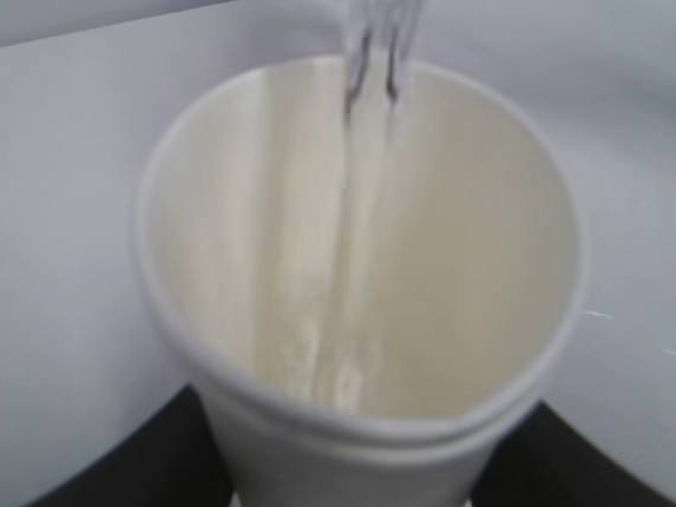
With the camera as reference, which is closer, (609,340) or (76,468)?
(76,468)

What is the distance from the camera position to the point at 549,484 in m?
0.077

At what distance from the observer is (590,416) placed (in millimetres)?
194

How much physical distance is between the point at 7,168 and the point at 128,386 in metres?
0.135

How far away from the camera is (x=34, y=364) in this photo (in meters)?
0.197

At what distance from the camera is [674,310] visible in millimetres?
228

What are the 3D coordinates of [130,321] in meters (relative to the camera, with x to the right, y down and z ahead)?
(-0.074, 0.024, 0.211)

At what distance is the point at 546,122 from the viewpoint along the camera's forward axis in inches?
12.65

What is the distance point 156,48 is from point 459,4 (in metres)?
0.215

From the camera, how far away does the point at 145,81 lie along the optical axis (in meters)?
0.318

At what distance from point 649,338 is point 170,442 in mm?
193

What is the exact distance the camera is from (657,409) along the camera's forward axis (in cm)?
19.7

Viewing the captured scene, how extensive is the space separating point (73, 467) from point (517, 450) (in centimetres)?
13.8

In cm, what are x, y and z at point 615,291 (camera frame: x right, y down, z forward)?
(11.1, 1.5, 23.3)

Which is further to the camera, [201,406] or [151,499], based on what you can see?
[201,406]

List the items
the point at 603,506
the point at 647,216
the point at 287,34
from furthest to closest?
the point at 287,34 → the point at 647,216 → the point at 603,506

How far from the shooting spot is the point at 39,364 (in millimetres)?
197
